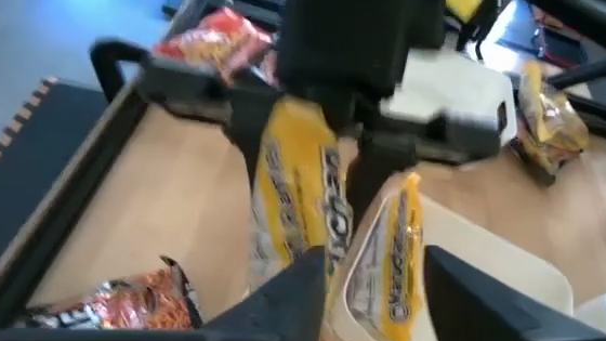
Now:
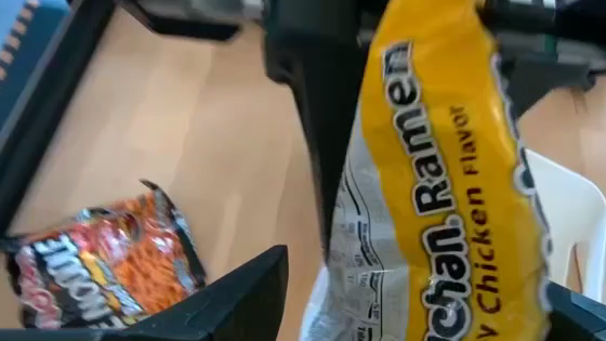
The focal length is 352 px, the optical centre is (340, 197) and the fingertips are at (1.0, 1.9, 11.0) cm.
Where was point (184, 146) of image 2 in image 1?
[199, 226]
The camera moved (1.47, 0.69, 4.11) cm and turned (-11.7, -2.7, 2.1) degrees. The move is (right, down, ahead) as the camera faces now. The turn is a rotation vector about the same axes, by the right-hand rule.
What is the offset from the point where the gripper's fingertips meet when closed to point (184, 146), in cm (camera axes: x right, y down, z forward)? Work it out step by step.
In image 1: (199, 226)
Lens distortion: small
With the camera's turn undone = (199, 226) rotated by (11.7, 2.7, -2.1) degrees = (217, 159)
Parallax in x = 217 - 184 = 33 px
Pixels from centre = 217 - 340 = -123 px
Depth = (focal length · move right - pixels from centre · move ahead) / parallax = (352 · 1.47 - (-123) · 4.11) / 33 = (517.44 - (-505.53)) / 33 = 1022.97 / 33 = 31.0 cm
Right of the camera = (x - centre x) · depth / focal length = (184 - 340) · 31.0 / 352 = -13.7 cm
Down from the camera = (y - centre y) · depth / focal length = (146 - 197) · 31.0 / 352 = -4.5 cm
Offset = (right, down, depth) - fingertips = (-13.7, -4.5, 31.0) - (1.0, 1.9, 11.0) = (-14.7, -6.4, 20.0) cm
Between the fingers? no
